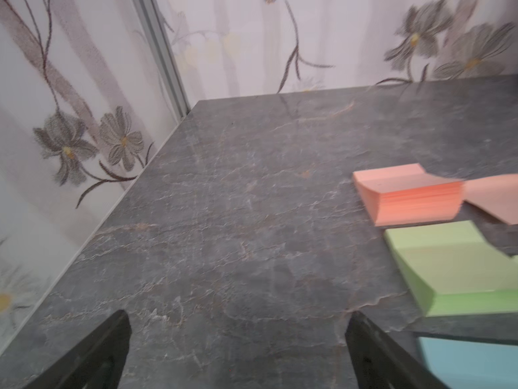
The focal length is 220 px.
[request] For the green page at column 461, row 278, what's the left/right correction for the gripper (metres)?
[reply] right by 0.182
[request] How far does the hand have to reach forward to get level with the green page at column 461, row 278 (metres)? Just the number.
[reply] 0.070
